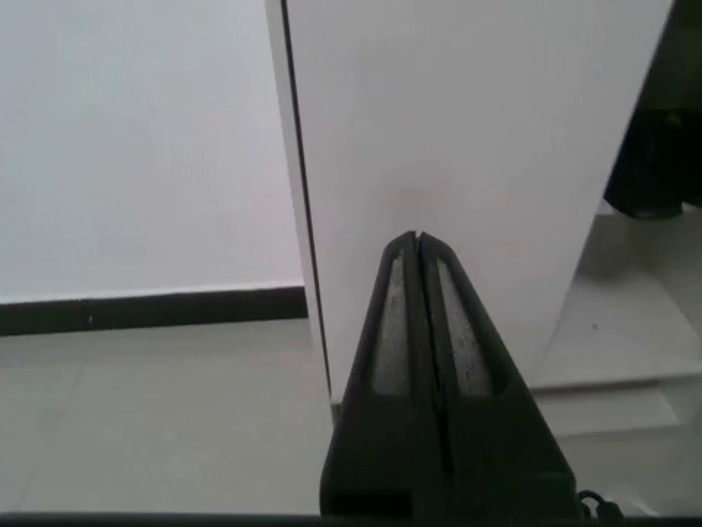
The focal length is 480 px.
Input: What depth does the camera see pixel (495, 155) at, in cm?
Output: Approximately 37.7 cm.
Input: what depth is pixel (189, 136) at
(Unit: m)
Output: Approximately 0.681 m.
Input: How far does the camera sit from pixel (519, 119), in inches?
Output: Approximately 14.1 in.
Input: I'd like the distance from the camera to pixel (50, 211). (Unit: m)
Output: Approximately 0.754 m.
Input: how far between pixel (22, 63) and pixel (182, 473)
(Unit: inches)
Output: Approximately 22.8 in.
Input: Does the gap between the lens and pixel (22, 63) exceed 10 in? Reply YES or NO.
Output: YES.
